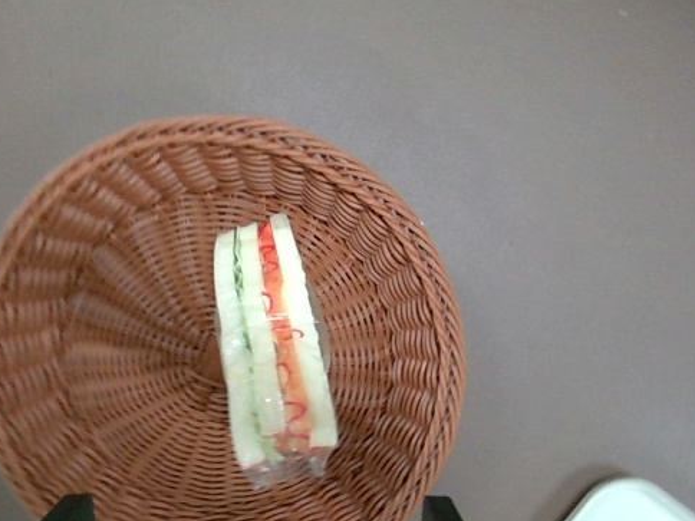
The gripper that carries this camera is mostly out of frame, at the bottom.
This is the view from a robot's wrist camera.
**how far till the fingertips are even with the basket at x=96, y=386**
20.8 centimetres

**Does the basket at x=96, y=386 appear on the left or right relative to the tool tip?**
Left

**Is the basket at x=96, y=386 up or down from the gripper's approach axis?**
Down

